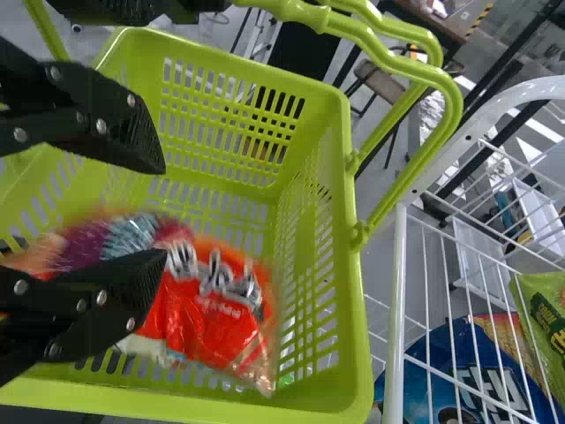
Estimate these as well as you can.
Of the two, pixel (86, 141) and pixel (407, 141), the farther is pixel (407, 141).
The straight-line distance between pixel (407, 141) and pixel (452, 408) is 273.9cm.
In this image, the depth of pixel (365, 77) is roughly 199.9cm.
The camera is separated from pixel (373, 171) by 233.7cm.
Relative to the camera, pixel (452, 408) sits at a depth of 33.8cm.
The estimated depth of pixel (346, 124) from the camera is 35.0cm.
